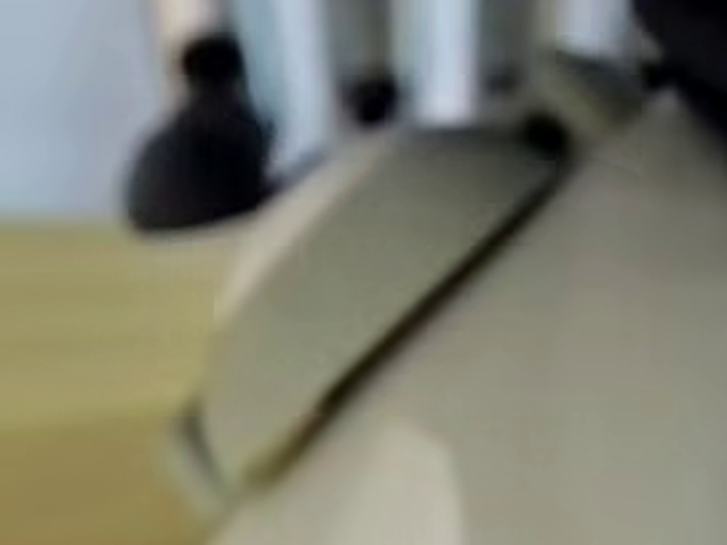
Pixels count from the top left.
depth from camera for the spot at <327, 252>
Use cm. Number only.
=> 9.7
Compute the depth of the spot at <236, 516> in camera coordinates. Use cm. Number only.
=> 11.2
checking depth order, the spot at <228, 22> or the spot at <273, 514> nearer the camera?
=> spot at <273, 514>
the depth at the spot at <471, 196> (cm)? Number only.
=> 8.7
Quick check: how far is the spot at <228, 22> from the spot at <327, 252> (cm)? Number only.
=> 6.5
